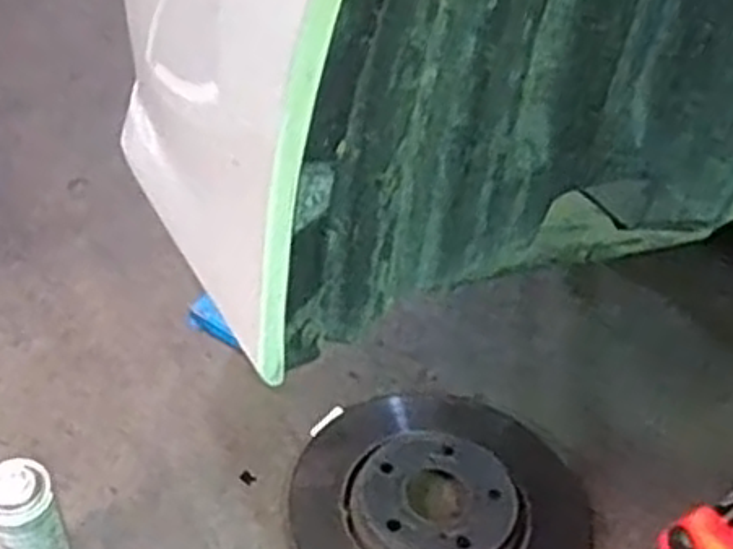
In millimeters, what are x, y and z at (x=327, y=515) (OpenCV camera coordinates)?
(-39, 242, 997)

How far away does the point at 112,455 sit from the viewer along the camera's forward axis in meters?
1.052

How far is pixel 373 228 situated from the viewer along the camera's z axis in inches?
22.71

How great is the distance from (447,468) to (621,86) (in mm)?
494

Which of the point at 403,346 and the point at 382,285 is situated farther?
the point at 403,346

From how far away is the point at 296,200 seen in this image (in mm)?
488

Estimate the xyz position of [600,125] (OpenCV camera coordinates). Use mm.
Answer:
(145, -93, 655)

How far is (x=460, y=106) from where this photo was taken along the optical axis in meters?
0.568

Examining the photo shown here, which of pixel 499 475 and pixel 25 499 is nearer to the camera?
pixel 25 499

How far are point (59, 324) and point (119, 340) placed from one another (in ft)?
0.285

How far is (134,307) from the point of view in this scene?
4.032 ft

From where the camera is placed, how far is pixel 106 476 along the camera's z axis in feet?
3.380

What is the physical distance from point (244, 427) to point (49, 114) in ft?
2.219

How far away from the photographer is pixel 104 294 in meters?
1.253

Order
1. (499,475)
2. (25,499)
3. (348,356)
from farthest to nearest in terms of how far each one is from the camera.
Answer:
(348,356)
(499,475)
(25,499)

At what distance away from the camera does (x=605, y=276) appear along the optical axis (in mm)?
1240

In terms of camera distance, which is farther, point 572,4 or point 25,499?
point 25,499

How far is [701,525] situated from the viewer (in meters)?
0.470

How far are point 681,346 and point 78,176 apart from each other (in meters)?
0.828

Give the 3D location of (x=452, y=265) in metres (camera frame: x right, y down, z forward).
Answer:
(0.056, -0.006, 0.677)

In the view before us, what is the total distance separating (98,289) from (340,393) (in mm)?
353

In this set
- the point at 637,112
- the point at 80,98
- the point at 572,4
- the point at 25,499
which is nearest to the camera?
the point at 572,4

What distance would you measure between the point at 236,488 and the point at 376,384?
220mm
